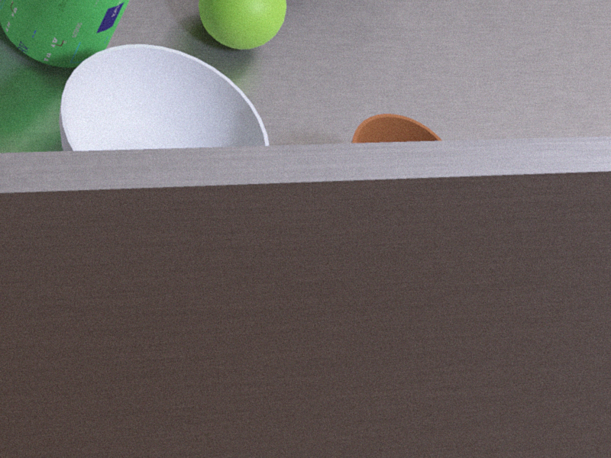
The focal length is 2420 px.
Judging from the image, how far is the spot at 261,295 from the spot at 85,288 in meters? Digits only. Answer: 0.09
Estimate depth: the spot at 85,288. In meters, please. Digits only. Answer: 1.05
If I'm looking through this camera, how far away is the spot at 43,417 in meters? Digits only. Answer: 1.14
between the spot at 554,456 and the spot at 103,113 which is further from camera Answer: spot at 103,113
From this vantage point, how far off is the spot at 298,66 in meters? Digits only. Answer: 1.93
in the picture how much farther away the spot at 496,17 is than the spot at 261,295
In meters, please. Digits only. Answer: 0.95
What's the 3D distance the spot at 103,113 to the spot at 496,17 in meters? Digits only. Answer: 0.41
